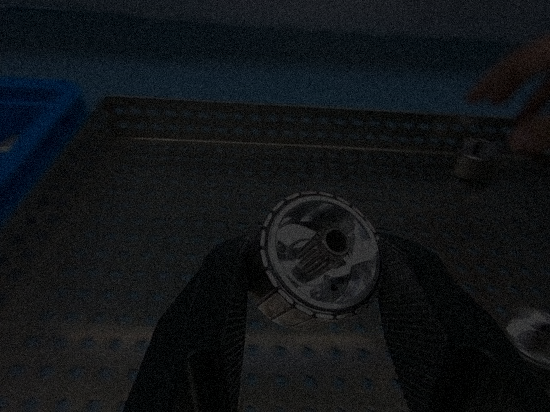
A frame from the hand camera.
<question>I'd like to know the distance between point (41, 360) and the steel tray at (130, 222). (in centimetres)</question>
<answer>10cm</answer>
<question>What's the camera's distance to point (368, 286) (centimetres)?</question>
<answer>9cm</answer>
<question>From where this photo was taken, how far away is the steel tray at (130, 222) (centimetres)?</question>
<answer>26cm</answer>
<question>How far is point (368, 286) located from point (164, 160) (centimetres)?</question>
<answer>26cm</answer>
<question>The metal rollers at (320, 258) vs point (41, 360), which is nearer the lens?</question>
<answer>the metal rollers at (320, 258)</answer>
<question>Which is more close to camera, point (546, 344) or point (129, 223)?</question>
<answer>point (546, 344)</answer>
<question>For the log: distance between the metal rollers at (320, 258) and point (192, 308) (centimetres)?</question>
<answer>4cm</answer>
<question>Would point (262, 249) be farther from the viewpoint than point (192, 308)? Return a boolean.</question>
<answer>true</answer>
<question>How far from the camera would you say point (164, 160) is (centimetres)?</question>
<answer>31cm</answer>
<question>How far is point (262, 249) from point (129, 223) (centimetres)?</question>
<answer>19cm</answer>
